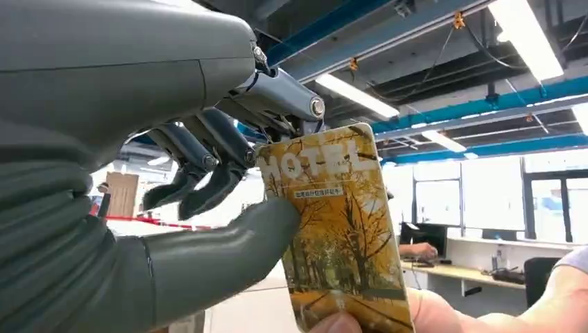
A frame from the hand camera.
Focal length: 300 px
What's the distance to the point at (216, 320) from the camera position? 29.4 cm.
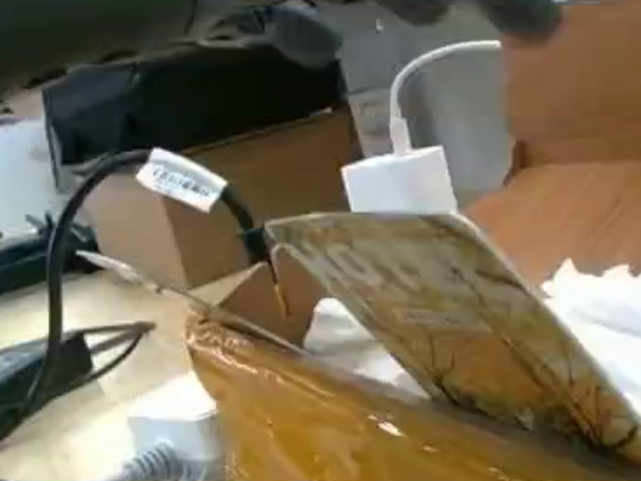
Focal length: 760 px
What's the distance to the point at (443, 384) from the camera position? 13.0 cm.
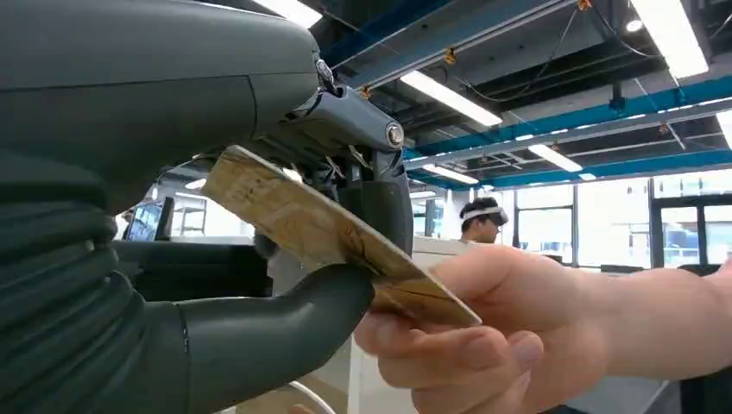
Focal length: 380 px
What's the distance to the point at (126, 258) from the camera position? 57.0 cm.
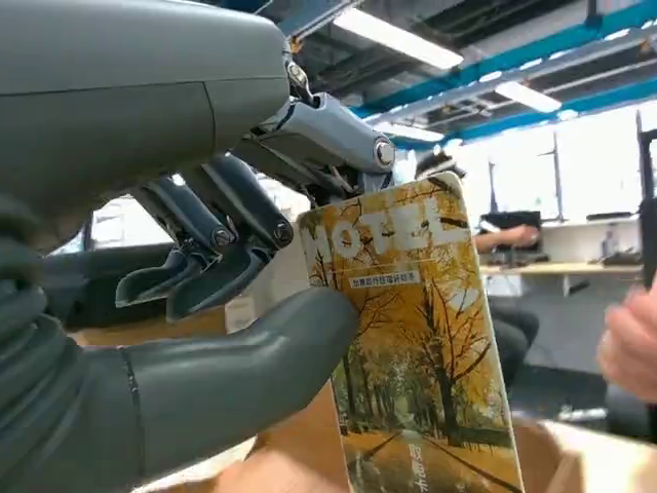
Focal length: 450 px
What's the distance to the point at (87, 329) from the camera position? 63.3 cm.
